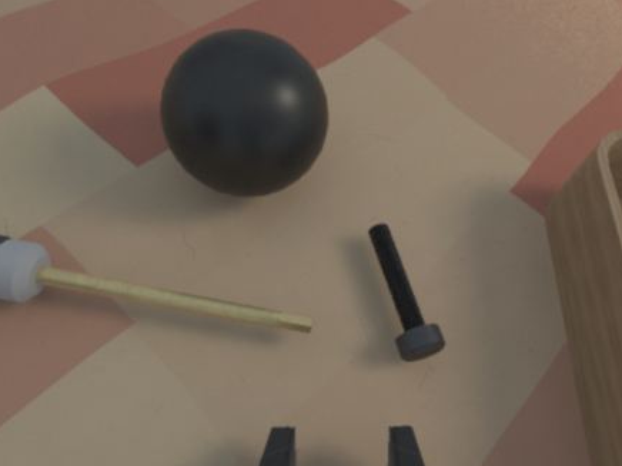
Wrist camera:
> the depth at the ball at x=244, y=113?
about 15.0 cm
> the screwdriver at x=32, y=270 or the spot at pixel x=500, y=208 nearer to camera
the screwdriver at x=32, y=270
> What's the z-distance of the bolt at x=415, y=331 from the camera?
about 15.6 cm
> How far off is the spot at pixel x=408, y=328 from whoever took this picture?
about 16.2 cm
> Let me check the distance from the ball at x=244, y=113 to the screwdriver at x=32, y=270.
about 7.6 cm
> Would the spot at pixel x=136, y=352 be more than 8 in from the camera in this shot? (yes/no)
no
